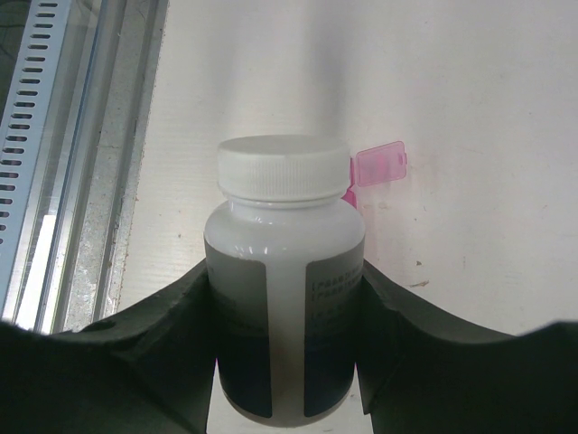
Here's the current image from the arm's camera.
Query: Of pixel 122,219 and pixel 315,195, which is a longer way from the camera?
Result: Pixel 122,219.
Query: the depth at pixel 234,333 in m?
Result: About 0.103 m.
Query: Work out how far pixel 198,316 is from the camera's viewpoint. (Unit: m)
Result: About 0.101 m.
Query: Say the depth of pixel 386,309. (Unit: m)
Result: About 0.089 m.
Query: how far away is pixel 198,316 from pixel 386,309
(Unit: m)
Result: About 0.053 m.
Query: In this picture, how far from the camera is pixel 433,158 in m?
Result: About 0.293 m.
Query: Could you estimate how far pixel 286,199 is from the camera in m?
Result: About 0.091 m.
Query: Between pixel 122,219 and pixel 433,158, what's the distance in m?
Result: About 0.261 m.
